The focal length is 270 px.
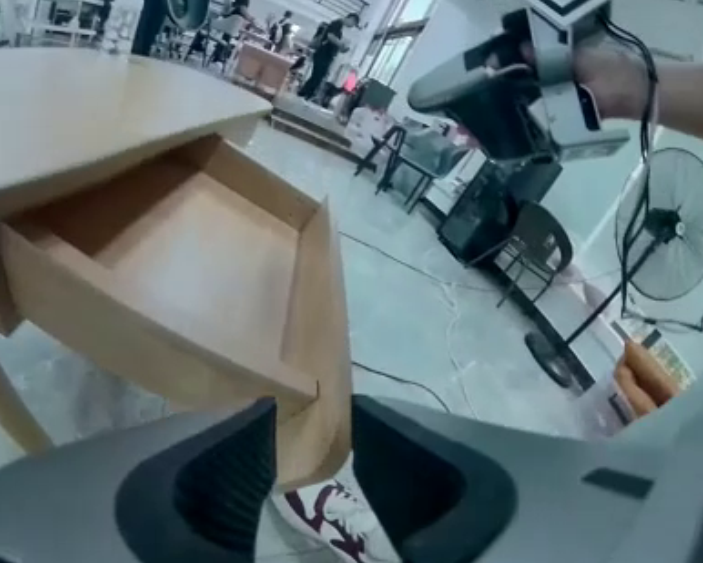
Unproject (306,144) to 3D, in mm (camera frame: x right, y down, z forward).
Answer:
(-447, -1446, 2668)

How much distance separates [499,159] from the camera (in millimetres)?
232

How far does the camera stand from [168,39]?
85.11 inches

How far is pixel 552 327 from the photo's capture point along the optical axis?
1.986 metres

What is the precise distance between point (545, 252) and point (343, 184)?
64.86 inches

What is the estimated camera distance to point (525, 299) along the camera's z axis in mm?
2172

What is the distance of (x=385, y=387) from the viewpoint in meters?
0.741

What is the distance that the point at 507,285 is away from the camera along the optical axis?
231.6cm

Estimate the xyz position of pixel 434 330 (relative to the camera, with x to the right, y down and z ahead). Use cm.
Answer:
(34.4, 20.4, 112.6)

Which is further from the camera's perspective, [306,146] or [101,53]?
[306,146]

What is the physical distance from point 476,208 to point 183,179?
2.269 meters

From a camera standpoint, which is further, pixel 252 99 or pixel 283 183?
pixel 252 99

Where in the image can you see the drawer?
[190,257]

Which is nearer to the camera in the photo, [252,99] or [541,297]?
[252,99]

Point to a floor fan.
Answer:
(671, 221)

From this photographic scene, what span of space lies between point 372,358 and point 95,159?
78.2cm

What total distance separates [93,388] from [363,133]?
3.463 meters

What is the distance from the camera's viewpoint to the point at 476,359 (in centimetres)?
116.0

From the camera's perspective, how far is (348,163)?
2.949m
